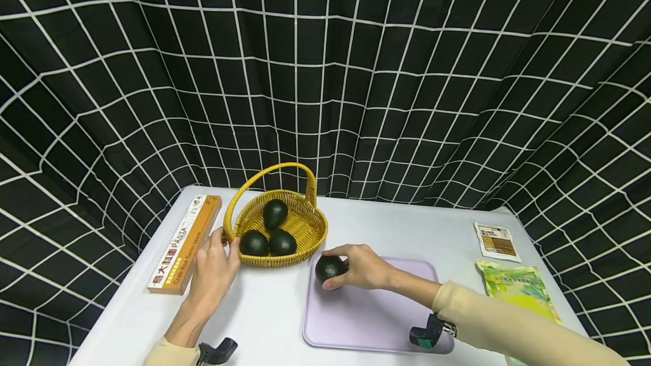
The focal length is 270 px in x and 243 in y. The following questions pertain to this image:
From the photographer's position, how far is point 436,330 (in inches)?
15.64

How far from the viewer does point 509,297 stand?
1.882ft

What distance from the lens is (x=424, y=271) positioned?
0.64m

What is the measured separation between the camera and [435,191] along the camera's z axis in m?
0.80

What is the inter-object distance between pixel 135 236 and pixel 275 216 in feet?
1.12

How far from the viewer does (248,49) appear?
1.609 feet

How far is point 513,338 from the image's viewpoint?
334 millimetres

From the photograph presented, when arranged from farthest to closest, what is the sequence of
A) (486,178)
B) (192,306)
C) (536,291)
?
(486,178)
(536,291)
(192,306)

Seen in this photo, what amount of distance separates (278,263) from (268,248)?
0.04 meters

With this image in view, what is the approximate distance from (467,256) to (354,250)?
36.7cm

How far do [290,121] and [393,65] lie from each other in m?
0.25

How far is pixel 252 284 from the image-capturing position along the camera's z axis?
595mm

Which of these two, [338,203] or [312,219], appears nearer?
[312,219]

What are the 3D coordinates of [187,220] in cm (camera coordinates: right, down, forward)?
(-34.2, 10.2, 67.7)

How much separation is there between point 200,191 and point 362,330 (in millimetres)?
575

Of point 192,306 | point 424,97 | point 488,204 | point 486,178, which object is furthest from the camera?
point 488,204

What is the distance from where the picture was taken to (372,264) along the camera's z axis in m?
0.46

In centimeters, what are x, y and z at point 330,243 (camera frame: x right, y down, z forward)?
(1.3, 17.3, 69.8)

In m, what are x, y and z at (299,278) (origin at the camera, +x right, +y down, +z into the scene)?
(-0.059, 0.240, 0.614)

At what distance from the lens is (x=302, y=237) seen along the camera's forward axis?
68.3 centimetres

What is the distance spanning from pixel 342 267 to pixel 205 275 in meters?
0.25

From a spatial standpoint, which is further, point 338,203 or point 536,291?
point 338,203
